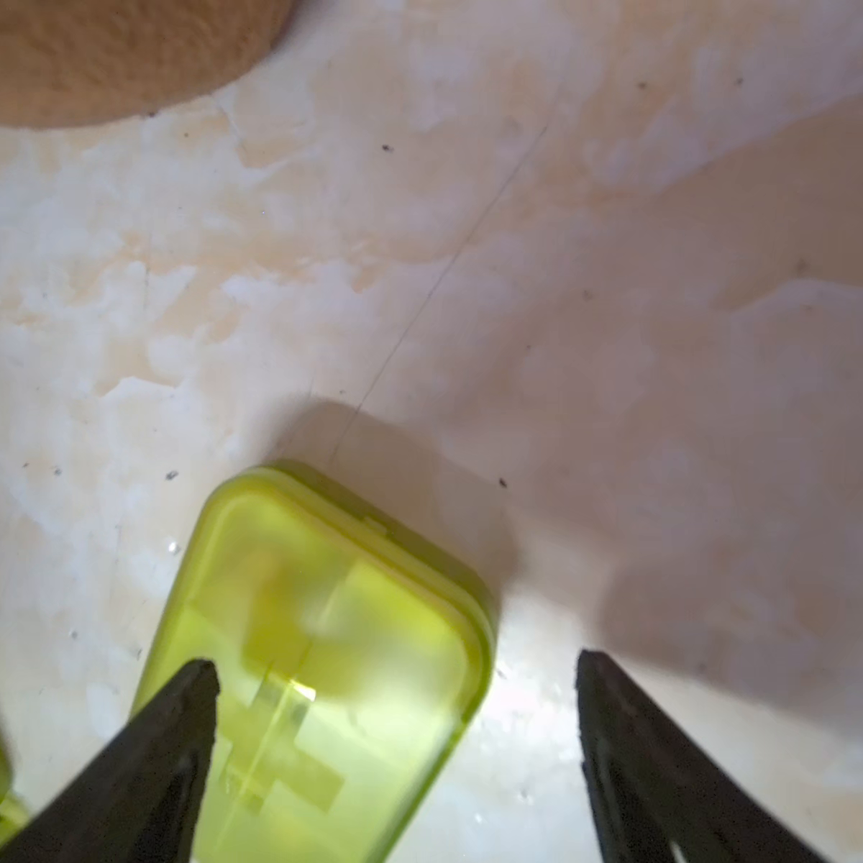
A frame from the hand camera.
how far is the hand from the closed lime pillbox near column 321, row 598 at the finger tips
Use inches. 0.9
